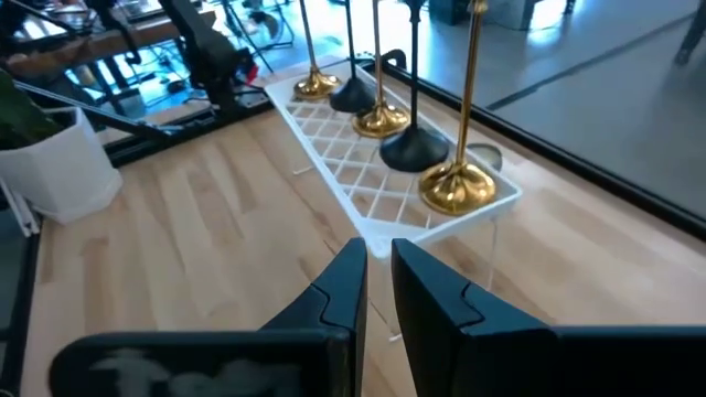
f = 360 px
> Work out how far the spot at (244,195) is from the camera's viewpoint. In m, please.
0.574 meters
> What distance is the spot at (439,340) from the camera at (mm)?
71 millimeters
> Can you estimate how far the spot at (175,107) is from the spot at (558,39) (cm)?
333.3 centimeters
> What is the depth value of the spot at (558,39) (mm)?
3062 millimeters
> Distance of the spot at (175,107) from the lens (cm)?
83.8 centimeters
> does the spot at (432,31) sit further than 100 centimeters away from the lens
Yes
